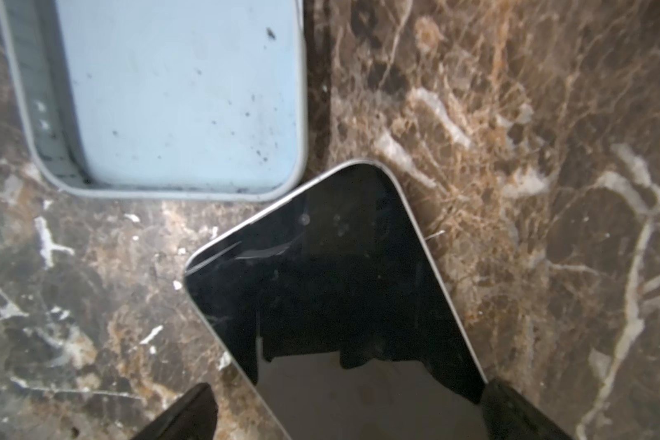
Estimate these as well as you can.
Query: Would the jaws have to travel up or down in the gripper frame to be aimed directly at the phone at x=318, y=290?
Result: For pointing at the phone at x=318, y=290, the required vertical shift in the gripper's own frame is up.
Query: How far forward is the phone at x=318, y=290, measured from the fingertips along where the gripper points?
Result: The phone lies ahead of the gripper tips, along the gripper axis, by 0.5 inches.
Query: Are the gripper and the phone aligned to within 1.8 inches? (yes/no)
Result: Yes
